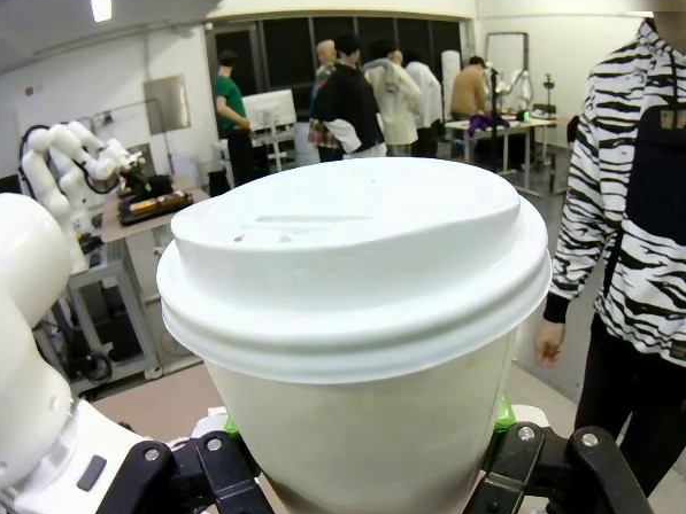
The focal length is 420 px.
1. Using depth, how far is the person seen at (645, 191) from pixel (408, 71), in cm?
about 421.6 centimeters
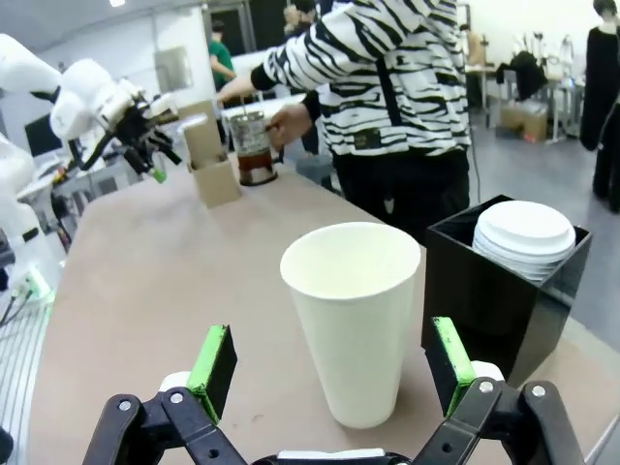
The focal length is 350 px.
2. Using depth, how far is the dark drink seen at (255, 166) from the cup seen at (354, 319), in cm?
about 69.2 centimeters
